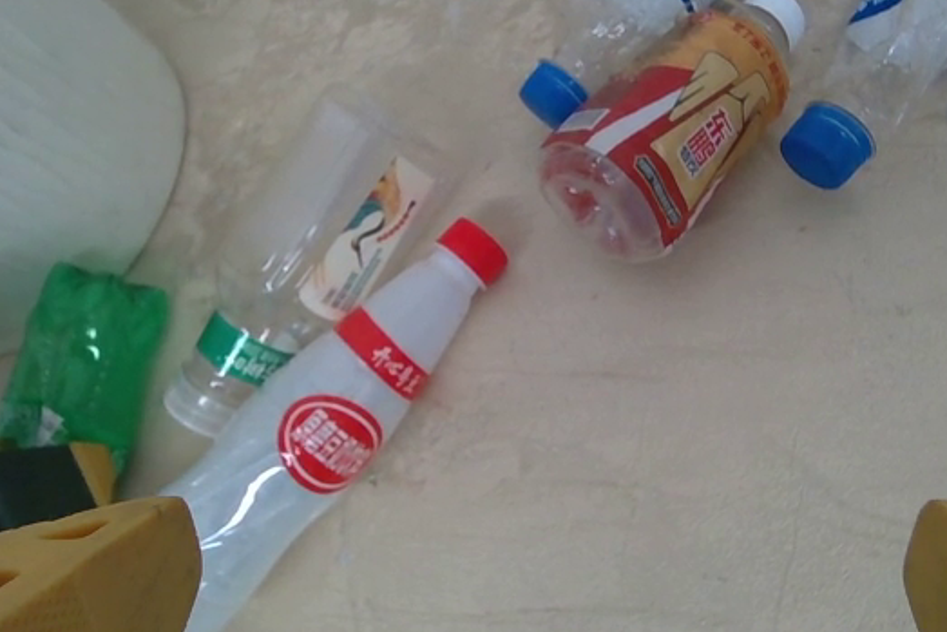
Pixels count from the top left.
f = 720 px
1. Teleop here, how wide is the labelled bottle at (632, 167) so I can set the jaws? Round it.
5 cm
2. Looking at the blue cap at (826, 145), how wide is it? Round it.
3 cm
3. Which has the larger distance to the camera, the labelled bottle at (632, 167) or the white cap at (774, 0)?
The white cap
4. Compute the real length of the labelled bottle at (632, 167). Round it.
13 cm
5. Please tell me the depth of the white red-capped bottle at (303, 439) as seen from the camera. Round it.
27 cm
